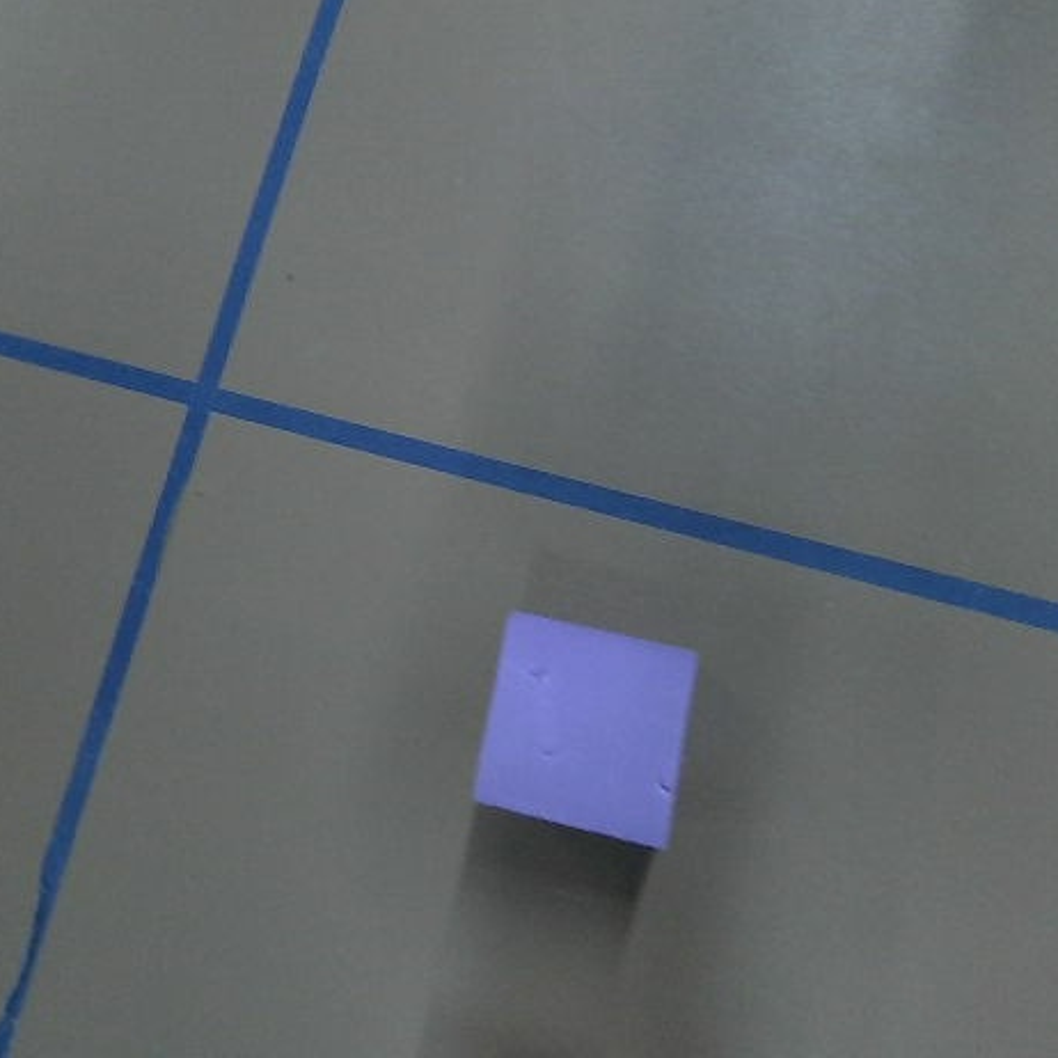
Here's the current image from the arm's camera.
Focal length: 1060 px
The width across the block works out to 6.1 cm.
